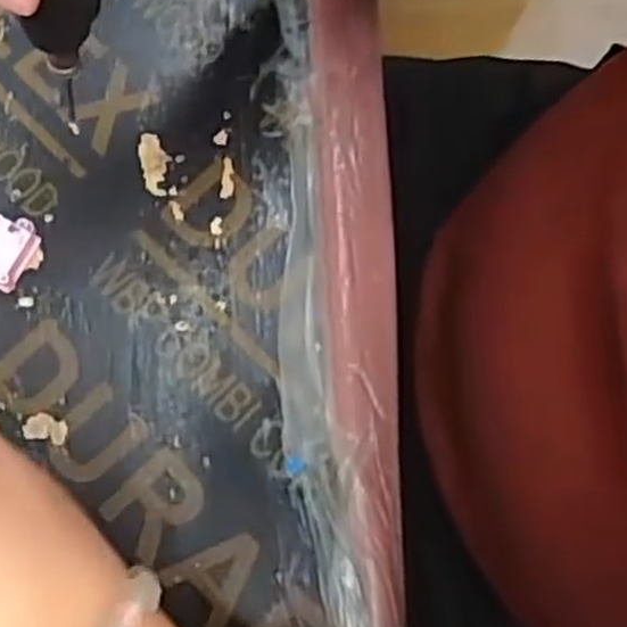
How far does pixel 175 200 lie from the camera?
1.169ft

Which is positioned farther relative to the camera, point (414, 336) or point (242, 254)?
point (414, 336)

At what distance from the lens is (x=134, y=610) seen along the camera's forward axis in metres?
0.247

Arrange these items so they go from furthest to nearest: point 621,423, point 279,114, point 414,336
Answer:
point 414,336
point 279,114
point 621,423

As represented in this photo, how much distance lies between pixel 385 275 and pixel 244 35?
0.403ft

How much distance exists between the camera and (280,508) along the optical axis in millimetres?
339

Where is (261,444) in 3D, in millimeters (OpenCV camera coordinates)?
(-22, 50, 342)

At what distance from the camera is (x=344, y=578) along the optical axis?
333mm

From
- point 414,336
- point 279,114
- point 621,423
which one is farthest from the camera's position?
point 414,336

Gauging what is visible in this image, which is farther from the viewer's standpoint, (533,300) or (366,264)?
(533,300)

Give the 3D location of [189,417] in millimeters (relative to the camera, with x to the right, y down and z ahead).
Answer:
(-50, 41, 341)

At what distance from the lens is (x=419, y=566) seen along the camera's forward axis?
479mm

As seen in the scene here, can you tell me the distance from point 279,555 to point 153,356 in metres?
0.090

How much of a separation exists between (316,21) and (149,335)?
151mm

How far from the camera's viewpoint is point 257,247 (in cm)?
35.6

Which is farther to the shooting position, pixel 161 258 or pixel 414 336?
pixel 414 336

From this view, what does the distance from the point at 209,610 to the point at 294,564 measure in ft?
0.117

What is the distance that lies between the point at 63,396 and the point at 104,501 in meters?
0.044

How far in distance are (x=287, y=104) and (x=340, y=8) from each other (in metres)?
0.047

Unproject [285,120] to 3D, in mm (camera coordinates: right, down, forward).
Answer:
(-13, -84, 368)

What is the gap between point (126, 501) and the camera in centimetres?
33.1

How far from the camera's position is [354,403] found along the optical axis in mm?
341

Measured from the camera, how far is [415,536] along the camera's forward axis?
0.479 m
